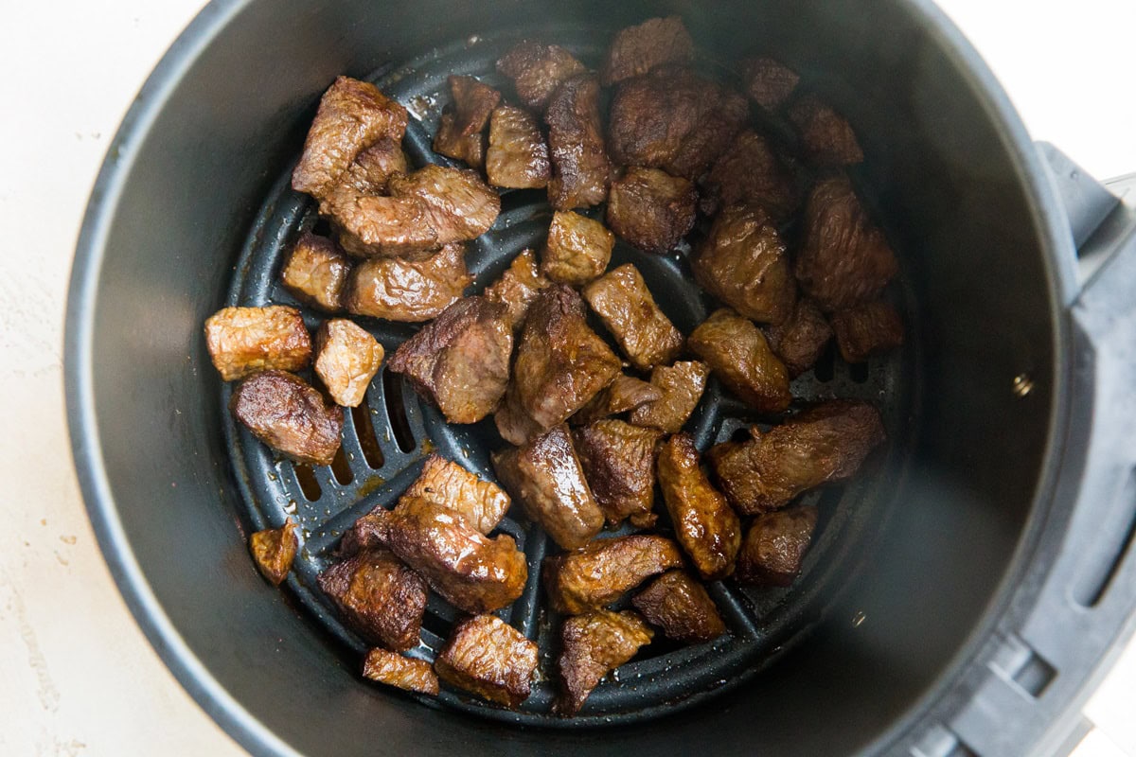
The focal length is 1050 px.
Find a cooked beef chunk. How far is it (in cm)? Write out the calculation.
Pixel: (795, 454)
Edge pixels: (720, 485), (879, 420)
Span in the image = √((879 - 720)² + (485 - 420)²) = 172 px
Actual span ≈ 5.1 cm
Distance from the camera = focal length × actual span / span in the image = 1050 × 5.1 / 172 = 31.1 cm
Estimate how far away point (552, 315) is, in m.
0.303
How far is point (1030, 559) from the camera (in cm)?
22.5
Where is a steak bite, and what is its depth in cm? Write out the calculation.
Pixel: (289, 416)
Edge pixels: (239, 385), (339, 448)
Span in the image = √((339 - 239)² + (448 - 385)²) = 118 px
Actual span ≈ 3.4 cm
Distance from the camera = focal length × actual span / span in the image = 1050 × 3.4 / 118 = 30.3 cm
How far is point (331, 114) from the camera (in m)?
0.303
